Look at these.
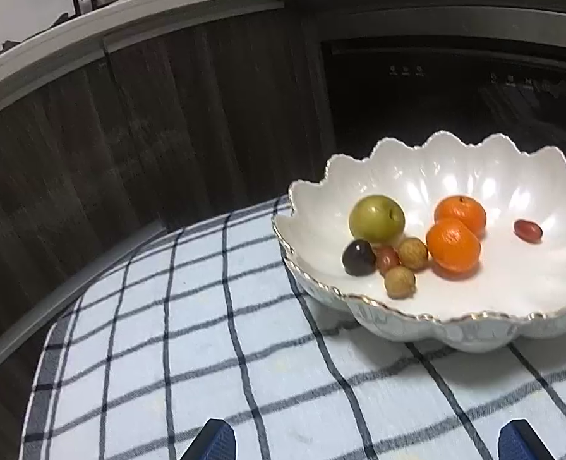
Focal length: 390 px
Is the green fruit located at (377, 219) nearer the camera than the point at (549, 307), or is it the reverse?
The point at (549, 307).
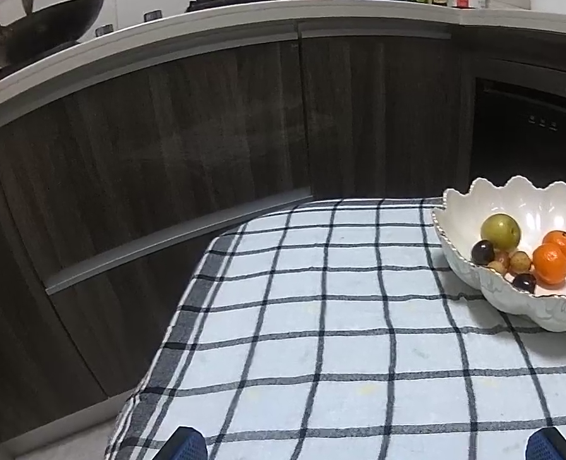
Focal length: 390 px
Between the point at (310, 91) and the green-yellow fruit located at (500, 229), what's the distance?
About 47.7 cm.
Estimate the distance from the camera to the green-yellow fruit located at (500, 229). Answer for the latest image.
About 38.4 cm.
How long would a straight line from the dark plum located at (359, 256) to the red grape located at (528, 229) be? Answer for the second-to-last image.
About 15.5 cm.
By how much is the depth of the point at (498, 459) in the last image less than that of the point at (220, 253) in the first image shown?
22.3 cm.
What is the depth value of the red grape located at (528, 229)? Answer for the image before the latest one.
About 29.3 cm.
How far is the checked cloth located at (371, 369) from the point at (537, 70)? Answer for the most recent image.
About 68.4 cm.
